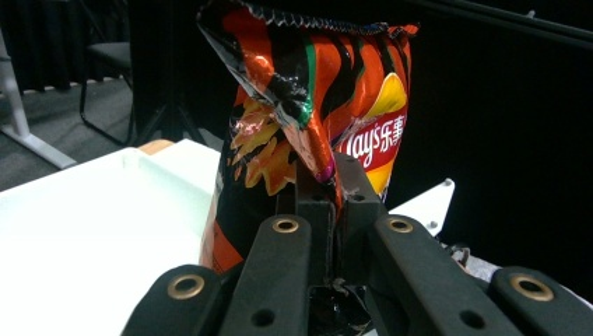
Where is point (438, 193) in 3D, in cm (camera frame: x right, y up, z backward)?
(14.1, -2.5, -30.1)

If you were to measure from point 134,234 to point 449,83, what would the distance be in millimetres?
1029

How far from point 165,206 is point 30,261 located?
14.5cm

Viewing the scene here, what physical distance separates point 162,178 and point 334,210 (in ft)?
1.15

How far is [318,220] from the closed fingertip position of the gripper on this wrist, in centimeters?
3.2

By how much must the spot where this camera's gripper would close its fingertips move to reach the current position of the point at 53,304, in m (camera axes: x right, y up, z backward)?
(-0.245, -0.130, -0.180)

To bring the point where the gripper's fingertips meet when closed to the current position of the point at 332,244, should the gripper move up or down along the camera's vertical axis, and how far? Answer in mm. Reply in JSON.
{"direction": "down", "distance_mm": 19}

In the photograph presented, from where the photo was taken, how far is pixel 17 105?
1.34 meters

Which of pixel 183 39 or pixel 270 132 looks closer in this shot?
pixel 270 132

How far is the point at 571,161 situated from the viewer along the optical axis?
0.91 metres

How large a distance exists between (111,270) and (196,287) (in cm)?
34.4

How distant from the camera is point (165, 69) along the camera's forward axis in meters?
1.33

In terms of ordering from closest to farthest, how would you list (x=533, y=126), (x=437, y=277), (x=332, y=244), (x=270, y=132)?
(x=437, y=277) < (x=332, y=244) < (x=270, y=132) < (x=533, y=126)

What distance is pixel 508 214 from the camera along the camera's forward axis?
1.05 m

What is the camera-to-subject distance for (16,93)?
1321 mm

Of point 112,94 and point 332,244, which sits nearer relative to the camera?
point 332,244

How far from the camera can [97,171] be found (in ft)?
1.19

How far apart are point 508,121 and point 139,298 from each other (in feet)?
3.65

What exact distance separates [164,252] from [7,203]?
0.16m

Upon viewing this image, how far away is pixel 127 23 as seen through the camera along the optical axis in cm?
116.1

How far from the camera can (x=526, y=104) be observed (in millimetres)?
938

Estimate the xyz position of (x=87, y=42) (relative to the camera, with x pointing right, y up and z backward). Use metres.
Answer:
(-1.320, 0.792, -1.899)

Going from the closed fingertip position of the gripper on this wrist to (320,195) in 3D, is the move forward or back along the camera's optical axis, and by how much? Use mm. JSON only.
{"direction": "back", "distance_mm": 26}

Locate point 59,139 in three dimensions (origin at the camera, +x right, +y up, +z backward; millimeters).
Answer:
(-1186, 145, -1505)

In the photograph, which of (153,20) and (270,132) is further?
(153,20)

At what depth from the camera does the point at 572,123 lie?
0.89 meters

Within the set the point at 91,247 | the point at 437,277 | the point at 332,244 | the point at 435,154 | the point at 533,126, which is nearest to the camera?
the point at 437,277
